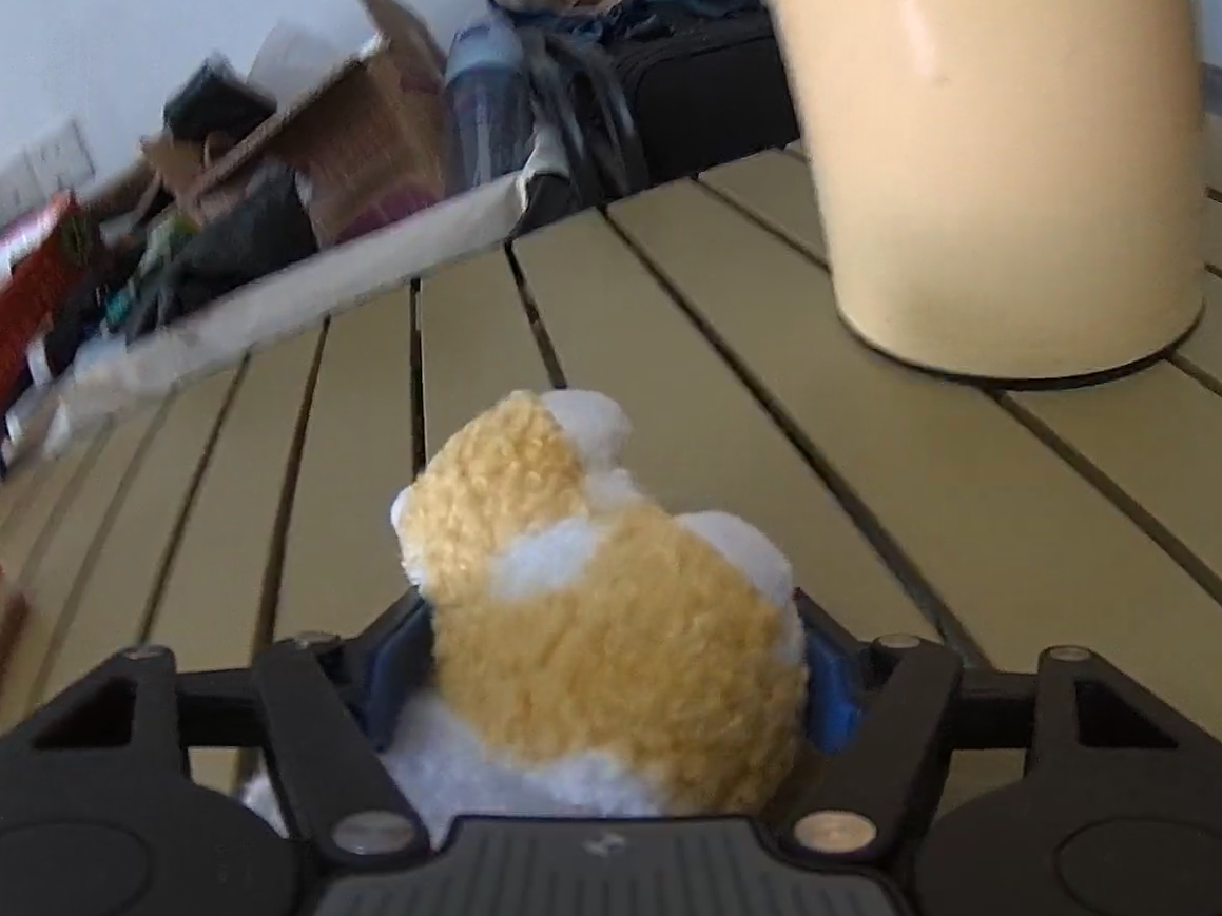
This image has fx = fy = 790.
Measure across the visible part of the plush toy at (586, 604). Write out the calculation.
Real size ≈ 5.6 cm
Edges: (432, 615), (793, 591)
Apparent size = √((793 - 432)² + (615 - 591)²) = 362 px
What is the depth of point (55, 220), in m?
0.638
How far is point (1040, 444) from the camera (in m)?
0.194
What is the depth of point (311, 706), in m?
0.078
